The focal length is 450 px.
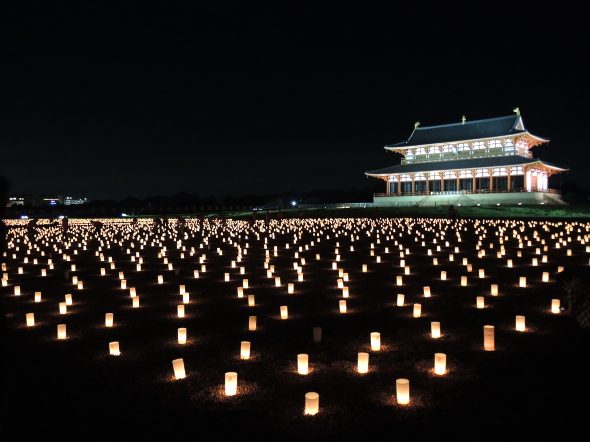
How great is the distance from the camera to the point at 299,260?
42.3 feet

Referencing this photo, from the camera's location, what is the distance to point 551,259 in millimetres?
12281

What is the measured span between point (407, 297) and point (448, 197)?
1553 inches

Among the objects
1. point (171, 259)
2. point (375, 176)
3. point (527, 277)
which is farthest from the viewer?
point (375, 176)

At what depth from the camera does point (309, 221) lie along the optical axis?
32562 mm

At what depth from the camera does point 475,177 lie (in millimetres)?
45688

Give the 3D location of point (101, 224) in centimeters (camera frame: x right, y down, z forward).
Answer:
(-1147, 22, 2666)

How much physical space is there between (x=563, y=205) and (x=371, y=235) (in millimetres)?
22173

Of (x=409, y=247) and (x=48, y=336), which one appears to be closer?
(x=48, y=336)

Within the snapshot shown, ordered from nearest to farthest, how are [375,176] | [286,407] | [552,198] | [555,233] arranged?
[286,407], [555,233], [552,198], [375,176]

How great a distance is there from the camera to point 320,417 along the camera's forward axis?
12.5 feet

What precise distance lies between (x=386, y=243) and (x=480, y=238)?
3839mm

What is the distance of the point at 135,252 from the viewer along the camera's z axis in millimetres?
15789

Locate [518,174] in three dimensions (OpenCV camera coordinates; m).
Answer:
(21.27, -4.47, 42.91)

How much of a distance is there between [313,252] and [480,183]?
1418 inches

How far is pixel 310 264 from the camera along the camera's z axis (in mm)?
12391

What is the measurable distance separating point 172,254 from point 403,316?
1030 centimetres

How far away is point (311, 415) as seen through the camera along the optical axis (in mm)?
3842

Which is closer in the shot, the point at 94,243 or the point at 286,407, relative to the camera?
the point at 286,407

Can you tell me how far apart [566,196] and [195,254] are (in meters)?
50.6

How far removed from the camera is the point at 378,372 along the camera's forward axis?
186 inches

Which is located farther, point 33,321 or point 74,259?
point 74,259

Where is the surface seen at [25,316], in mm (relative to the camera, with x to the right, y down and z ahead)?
(-4359, 1540, 7273)
